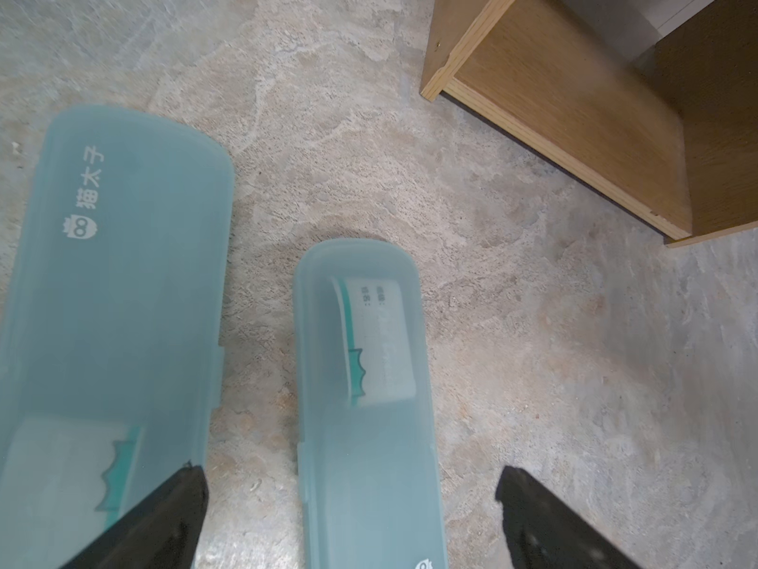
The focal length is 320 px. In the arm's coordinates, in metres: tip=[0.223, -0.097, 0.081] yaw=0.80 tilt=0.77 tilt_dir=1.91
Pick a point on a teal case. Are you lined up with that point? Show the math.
Teal case: pixel (365, 393)
Going straight down, the gripper lands at: (305, 437)
Gap right in the image ≈ 0.030 m
Gap up in the image ≈ 0.018 m
Image right, in the arm's axes = (cos(yaw), sin(yaw)) = (cos(0.80), sin(0.80)) = (0.697, 0.717)
Image up, in the arm's axes = (-sin(yaw), cos(yaw)) = (-0.717, 0.697)
Move = gap right × image right + gap up × image up = 0.030 × (0.697, 0.717) + 0.018 × (-0.717, 0.697) = (0.008, 0.034) m
Target = tip + move = (0.223, -0.097) + (0.008, 0.034) = (0.231, -0.063) m
Distance to move = √(0.008² + 0.034²) = 0.035 m
Lined up (within 0.02 m)? 0.035 ≥ 0.02, so no
